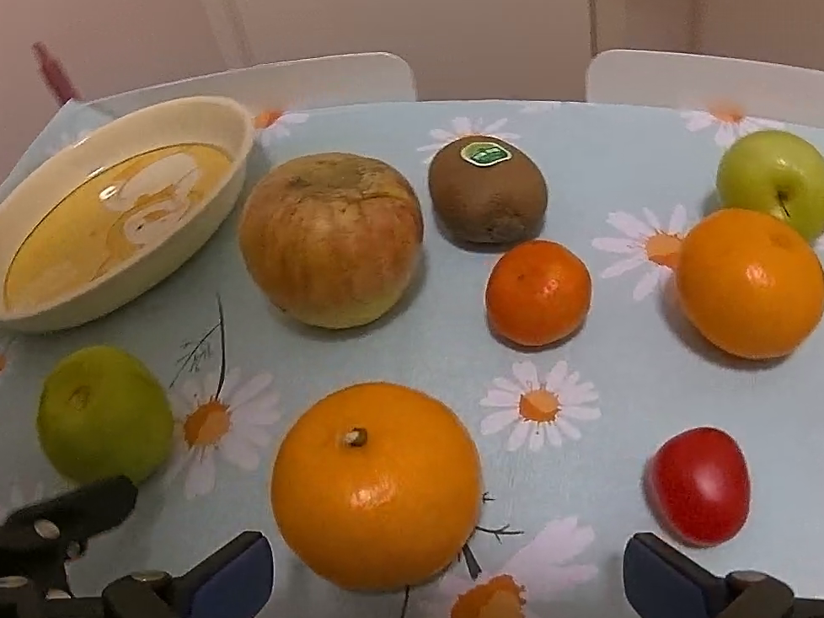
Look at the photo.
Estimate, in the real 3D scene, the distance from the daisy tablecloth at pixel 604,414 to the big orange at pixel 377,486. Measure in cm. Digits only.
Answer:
9.4
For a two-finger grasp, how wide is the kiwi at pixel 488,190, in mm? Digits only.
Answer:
51
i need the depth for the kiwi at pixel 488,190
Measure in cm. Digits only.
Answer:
25.1
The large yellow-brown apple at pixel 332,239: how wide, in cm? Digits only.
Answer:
7.0
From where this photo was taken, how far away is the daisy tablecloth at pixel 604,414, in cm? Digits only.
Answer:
21.6
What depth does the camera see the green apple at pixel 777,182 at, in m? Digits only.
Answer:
0.221
